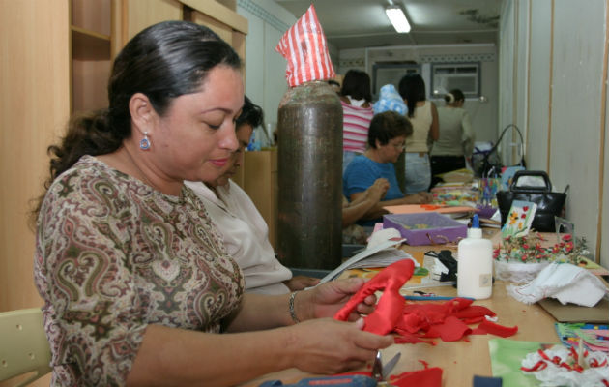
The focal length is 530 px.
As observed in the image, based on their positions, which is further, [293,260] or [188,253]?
[293,260]

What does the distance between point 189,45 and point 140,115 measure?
18 centimetres

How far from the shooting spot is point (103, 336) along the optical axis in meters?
0.90

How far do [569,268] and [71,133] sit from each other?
1.25 metres

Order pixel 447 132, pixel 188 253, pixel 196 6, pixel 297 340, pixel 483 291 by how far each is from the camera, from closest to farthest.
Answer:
1. pixel 297 340
2. pixel 188 253
3. pixel 483 291
4. pixel 196 6
5. pixel 447 132

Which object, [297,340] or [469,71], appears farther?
[469,71]

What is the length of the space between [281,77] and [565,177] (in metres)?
5.67

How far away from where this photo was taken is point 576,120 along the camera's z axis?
2201mm

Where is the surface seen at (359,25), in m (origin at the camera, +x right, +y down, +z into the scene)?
(0.93, -2.86, 9.07)

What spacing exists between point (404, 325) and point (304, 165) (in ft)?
4.61

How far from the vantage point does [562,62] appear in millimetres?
2543

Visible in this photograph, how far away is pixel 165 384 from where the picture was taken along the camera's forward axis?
0.93 meters

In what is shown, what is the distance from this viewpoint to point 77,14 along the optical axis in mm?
2811

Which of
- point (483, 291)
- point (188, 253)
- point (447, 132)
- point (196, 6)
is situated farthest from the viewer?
point (447, 132)

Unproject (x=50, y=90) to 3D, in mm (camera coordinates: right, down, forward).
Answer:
(-1161, -471, 2432)

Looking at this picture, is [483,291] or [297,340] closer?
[297,340]

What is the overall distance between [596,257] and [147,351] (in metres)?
1.58

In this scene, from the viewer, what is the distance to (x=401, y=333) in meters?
1.15

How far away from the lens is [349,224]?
3250mm

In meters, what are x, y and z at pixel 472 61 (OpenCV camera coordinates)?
(3.36, -2.64, 10.65)

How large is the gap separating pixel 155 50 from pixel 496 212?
2.29 m

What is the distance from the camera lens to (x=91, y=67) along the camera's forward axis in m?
2.95

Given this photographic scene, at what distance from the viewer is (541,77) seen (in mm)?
3314
